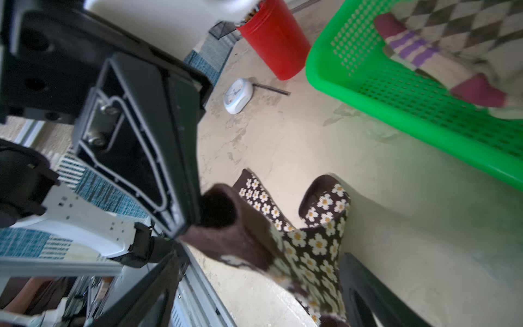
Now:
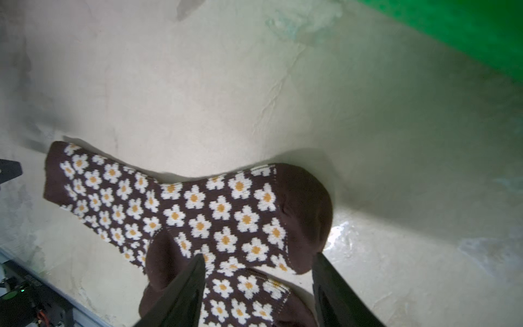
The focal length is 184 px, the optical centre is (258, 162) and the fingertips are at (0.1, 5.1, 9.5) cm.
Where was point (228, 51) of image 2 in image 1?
[342, 140]
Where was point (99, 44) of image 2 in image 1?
[282, 130]
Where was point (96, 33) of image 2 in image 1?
[283, 125]
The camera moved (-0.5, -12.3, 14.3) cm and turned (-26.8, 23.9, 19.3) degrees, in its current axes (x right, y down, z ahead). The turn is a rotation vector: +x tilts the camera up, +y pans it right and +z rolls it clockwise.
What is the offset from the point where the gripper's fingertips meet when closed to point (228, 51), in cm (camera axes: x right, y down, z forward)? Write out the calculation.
In image 1: (342, 140)
Lens distortion: small, but non-square pixels can throw off triangulation
Estimated depth ~ 13.4 cm
Right of the camera ~ -2.2 cm
Down from the camera ~ -7.5 cm
Offset = (right, down, depth) - fingertips = (-2.2, -7.5, 13.4) - (0.1, 5.1, 9.5) = (-2.3, -12.6, 3.9) cm
Is that point where the fingertips would close? no
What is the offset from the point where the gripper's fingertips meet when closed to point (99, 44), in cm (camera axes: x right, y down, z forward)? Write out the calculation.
In image 1: (282, 130)
Lens distortion: small
With the camera's turn undone = (282, 130) rotated by (26.8, -23.9, -19.3) degrees = (166, 27)
Disparity in x = 166 - 99 = 67 px
Pixels from centre = 166 - 258 = -92 px
Depth = (focal length * move right - pixels from centre * move ahead) / disparity = (184 * (-0.5) - (-92) * 14.3) / 67 = (-92 - (-1315.6)) / 67 = 1223.6 / 67 = 18.3 cm
Right of the camera ~ -15.8 cm
Down from the camera ~ -10.9 cm
Offset = (right, down, depth) - fingertips = (-15.8, -10.9, 18.3) - (0.1, 5.1, 9.5) = (-15.9, -16.0, 8.8) cm
Is that point where the fingertips would close? no
